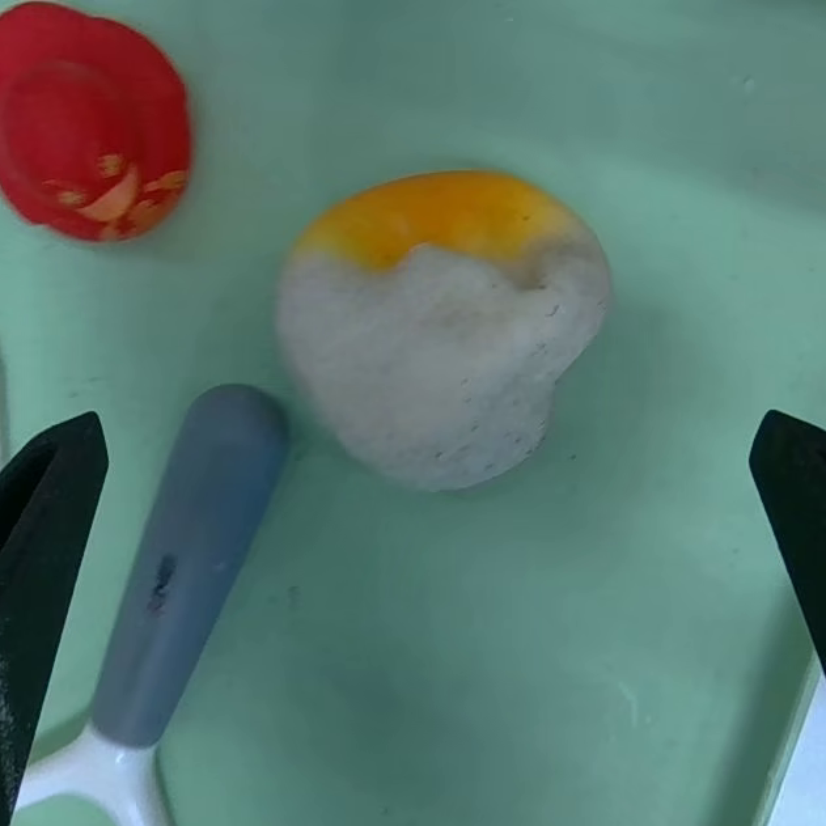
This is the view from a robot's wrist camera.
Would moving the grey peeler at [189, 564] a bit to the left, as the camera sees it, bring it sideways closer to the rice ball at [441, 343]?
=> no
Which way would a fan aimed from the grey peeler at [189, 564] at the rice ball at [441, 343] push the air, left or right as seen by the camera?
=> right
